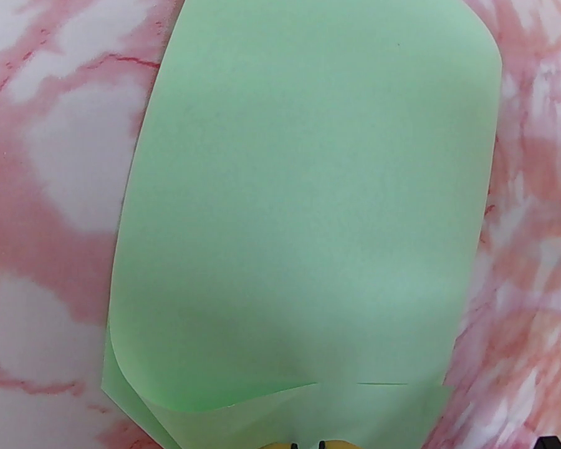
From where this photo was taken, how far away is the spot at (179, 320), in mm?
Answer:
about 73 mm
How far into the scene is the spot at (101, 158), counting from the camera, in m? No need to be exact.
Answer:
about 0.06 m
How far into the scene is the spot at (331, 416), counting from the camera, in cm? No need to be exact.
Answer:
about 10 cm
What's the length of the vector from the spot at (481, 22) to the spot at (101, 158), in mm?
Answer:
about 139 mm
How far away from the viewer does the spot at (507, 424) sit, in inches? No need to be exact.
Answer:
about 7 in
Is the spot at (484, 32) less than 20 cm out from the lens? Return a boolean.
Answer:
true
